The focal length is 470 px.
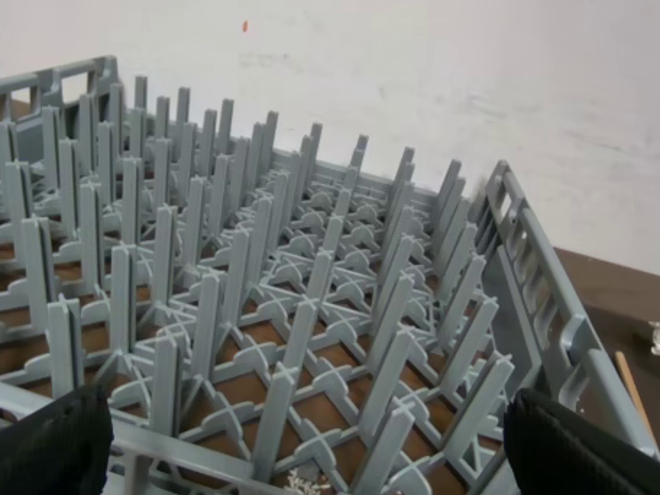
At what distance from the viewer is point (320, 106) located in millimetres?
576

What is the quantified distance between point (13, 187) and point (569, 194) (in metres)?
0.578

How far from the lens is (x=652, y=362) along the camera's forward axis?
432 mm

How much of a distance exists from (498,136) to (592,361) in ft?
1.219

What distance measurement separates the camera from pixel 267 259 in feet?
1.356

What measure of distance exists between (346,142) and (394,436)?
0.442 m

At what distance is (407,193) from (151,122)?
1.042 feet

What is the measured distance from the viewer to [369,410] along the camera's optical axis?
10.81 inches

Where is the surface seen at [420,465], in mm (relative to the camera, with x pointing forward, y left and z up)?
(269, -51, -124)

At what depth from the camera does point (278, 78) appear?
0.569 meters

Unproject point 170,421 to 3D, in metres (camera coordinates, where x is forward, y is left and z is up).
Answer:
(0.226, 0.078, -0.085)

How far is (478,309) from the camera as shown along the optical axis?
1.022ft

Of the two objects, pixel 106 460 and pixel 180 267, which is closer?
pixel 106 460

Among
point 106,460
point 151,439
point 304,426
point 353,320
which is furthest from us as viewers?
point 353,320

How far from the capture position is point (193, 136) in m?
0.521

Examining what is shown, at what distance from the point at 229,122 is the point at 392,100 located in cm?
19.6

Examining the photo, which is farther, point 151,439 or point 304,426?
point 304,426

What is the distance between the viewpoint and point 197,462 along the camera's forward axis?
155 mm

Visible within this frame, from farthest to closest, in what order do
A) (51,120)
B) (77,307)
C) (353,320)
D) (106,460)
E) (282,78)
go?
(282,78)
(51,120)
(353,320)
(77,307)
(106,460)

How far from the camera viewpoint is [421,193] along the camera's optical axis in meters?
0.588

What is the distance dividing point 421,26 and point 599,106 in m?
0.219

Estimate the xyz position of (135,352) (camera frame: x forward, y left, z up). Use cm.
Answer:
(28.6, 12.1, -6.5)

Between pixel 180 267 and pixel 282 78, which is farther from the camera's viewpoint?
pixel 282 78
